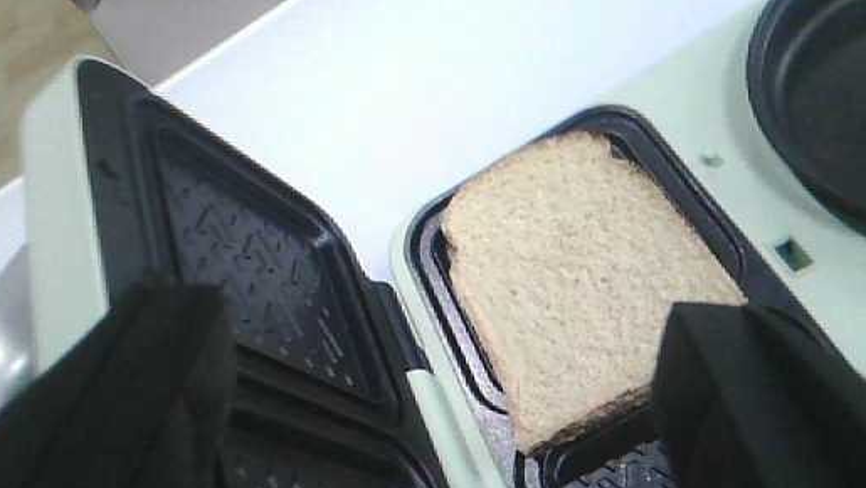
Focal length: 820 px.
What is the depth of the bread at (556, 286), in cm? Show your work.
Actual span ≈ 10.2 cm
Edge pixels: (474, 329), (685, 221)
Span in pixels = √((685 - 474)² + (329 - 221)²) = 237 px
Distance = focal length · actual span / span in pixels = 820 · 10.2 / 237 = 35.3 cm
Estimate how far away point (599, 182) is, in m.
0.379
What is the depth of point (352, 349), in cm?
34.2
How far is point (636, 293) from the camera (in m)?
0.343
